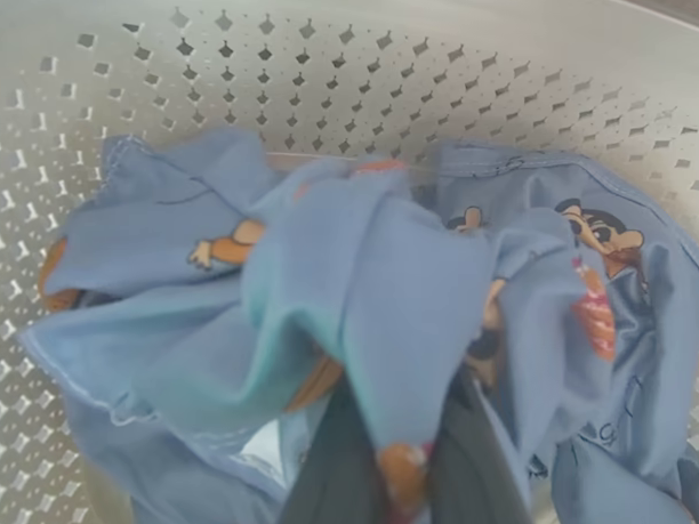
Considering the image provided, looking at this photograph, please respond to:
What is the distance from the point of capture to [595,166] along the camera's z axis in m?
0.22

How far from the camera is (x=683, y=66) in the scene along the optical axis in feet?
0.58

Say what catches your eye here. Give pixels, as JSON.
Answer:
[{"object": "clothes", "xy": [376, 280]}]

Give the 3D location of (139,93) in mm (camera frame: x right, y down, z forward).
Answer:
(-65, -53, 181)

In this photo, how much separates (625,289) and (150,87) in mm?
184

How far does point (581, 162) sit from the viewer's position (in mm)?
219

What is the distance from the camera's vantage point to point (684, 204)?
227 millimetres

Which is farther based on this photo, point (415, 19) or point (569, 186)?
point (569, 186)

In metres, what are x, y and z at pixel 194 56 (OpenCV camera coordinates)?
(-0.047, -0.063, 0.175)

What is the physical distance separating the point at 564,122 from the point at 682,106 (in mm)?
43

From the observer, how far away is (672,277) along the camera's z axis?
7.95 inches

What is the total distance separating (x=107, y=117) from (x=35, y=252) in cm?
4.6

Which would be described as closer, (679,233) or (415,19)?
(415,19)

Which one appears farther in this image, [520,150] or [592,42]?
[520,150]

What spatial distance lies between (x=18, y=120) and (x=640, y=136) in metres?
0.21

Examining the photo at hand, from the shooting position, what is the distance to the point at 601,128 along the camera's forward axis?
212 millimetres

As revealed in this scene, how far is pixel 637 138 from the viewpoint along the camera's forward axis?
21.4 cm

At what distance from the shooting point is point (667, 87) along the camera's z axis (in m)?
0.19
